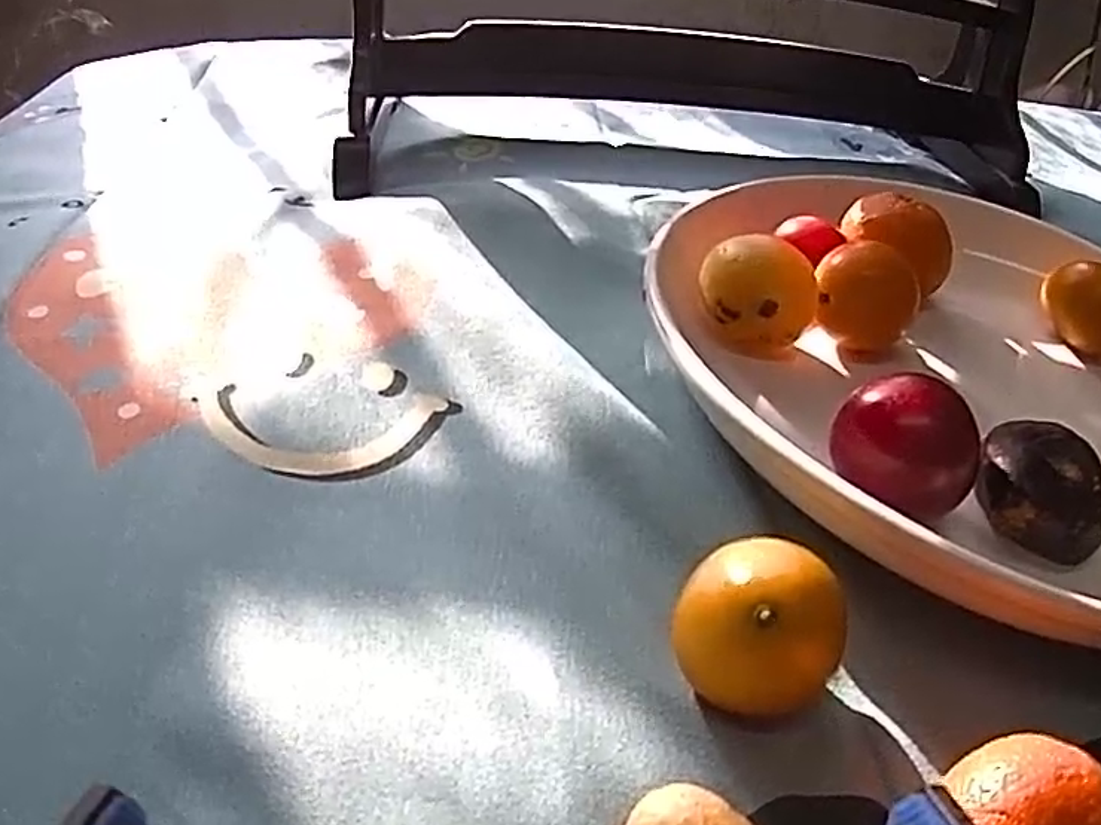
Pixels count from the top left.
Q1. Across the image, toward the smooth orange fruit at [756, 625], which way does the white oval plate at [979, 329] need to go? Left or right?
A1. left

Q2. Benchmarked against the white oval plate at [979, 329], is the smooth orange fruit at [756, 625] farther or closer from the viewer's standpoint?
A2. closer

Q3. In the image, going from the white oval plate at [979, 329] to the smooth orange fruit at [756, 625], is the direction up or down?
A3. down

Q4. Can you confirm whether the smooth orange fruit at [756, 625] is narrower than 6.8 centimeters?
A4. yes

